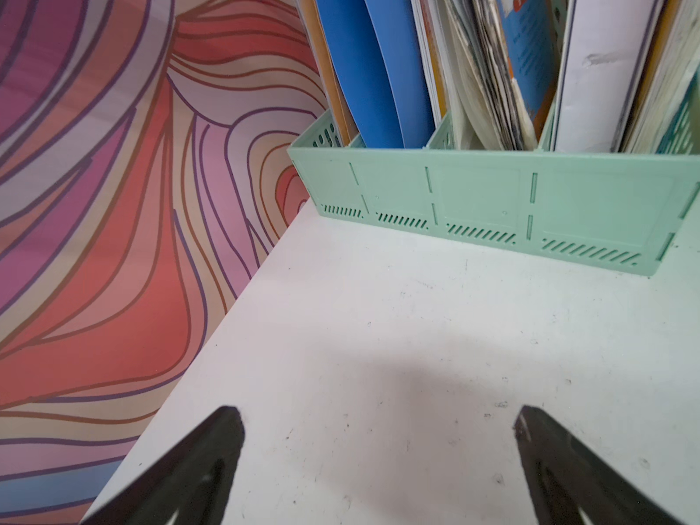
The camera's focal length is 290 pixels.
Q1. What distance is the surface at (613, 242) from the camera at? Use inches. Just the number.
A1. 7.4

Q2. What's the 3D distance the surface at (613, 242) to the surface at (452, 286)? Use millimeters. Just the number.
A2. 116

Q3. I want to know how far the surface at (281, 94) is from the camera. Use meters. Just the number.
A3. 0.425

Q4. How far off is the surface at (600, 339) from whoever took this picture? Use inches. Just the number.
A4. 7.0

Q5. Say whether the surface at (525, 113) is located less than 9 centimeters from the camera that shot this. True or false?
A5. false

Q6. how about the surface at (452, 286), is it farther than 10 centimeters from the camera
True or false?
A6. true

